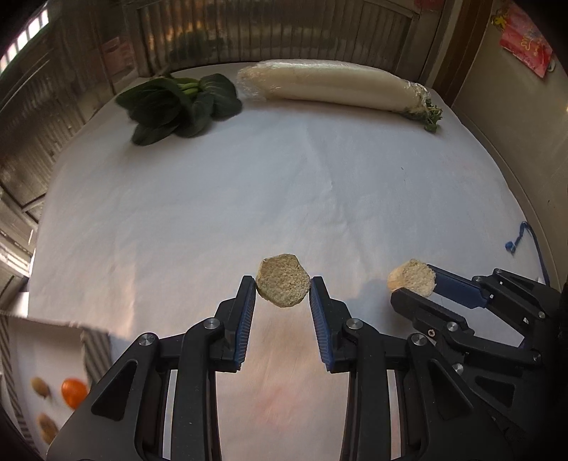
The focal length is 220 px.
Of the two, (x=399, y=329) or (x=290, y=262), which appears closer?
(x=290, y=262)

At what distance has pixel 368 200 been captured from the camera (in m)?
0.204

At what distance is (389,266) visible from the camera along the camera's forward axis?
0.173 metres

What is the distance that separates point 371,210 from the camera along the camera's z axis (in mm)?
198

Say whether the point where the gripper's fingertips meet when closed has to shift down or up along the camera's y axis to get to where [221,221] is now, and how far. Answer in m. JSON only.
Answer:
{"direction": "up", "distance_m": 0.044}

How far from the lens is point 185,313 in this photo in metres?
0.146

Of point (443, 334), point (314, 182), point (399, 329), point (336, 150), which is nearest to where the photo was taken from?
point (443, 334)

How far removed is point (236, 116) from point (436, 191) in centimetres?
27.5

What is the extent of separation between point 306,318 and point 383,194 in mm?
147

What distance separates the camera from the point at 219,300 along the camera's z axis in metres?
0.153

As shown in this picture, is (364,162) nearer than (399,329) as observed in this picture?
No

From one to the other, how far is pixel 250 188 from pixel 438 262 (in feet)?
0.660

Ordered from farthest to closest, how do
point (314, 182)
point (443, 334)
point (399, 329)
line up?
point (314, 182) > point (399, 329) > point (443, 334)

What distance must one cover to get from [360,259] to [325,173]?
0.315 ft

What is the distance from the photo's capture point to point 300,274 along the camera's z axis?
117 millimetres

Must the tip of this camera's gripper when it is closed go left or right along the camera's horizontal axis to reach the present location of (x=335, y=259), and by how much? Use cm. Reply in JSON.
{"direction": "right", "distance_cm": 4.4}

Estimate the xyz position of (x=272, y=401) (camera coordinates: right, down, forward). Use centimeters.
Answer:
(-0.7, 12.0, 11.9)

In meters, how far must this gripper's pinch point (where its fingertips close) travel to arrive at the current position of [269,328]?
0.039

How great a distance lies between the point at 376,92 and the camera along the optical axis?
0.257m

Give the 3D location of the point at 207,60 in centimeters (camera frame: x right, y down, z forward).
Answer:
(-15.8, -36.8, 34.2)

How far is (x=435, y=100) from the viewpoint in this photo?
14.22 inches

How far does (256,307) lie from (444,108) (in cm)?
57.7

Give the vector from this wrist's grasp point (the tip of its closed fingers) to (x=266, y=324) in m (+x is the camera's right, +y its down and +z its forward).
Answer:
(-0.010, 0.032, 0.017)

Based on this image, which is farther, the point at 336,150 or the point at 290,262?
the point at 336,150

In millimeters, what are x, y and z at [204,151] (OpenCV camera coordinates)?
(-87, -91, 225)

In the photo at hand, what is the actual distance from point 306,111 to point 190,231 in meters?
0.223

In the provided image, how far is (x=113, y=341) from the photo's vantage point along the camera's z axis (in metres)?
0.125
